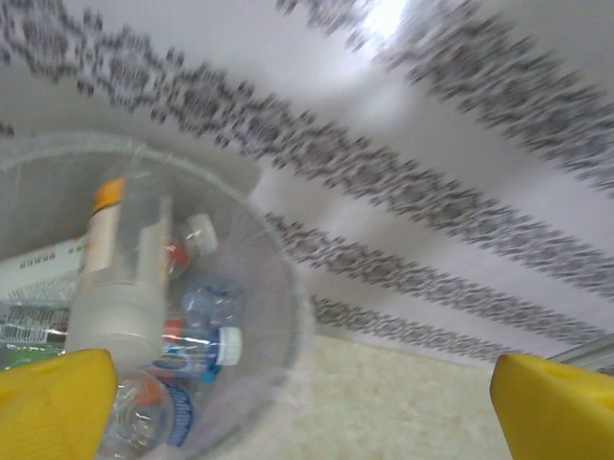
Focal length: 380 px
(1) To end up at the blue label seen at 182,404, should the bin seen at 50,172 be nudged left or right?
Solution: right
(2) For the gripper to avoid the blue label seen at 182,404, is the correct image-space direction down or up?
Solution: up
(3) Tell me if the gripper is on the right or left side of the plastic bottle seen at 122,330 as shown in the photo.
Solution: right
